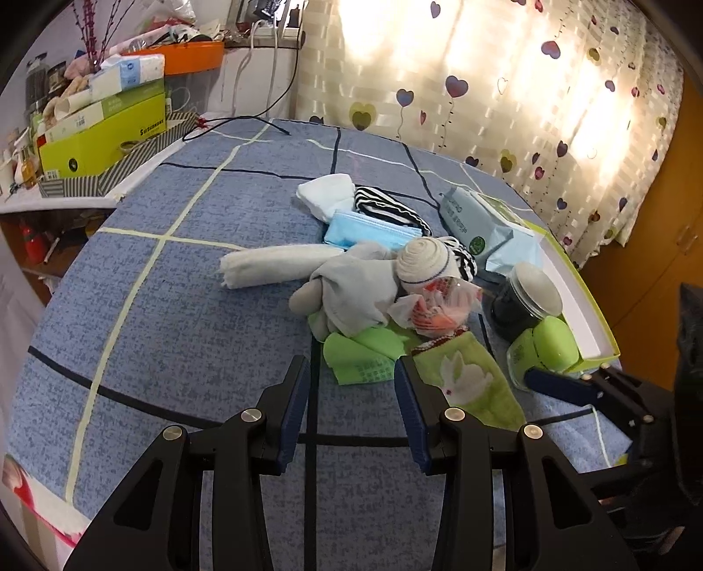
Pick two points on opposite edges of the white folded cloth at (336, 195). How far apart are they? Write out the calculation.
True size ~ 5.4 cm
Edge pixels: (306, 206), (355, 189)
Size in pixels = sqrt((355 - 306)**2 + (206 - 189)**2) = 52 px
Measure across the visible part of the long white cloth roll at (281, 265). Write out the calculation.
True size ~ 3.0 cm
Edge pixels: (279, 245), (283, 282)
Size in pixels = sqrt((283 - 279)**2 + (282 - 245)**2) = 37 px
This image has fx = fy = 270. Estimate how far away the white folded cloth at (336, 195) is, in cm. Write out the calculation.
Depth = focal length * true size / size in pixels = 270 * 5.4 / 52 = 28.0 cm
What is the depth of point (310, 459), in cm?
14.0
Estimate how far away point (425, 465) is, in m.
0.07
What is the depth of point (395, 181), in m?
0.41
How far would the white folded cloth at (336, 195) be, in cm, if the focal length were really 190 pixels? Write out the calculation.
Depth = focal length * true size / size in pixels = 190 * 5.4 / 52 = 19.7 cm
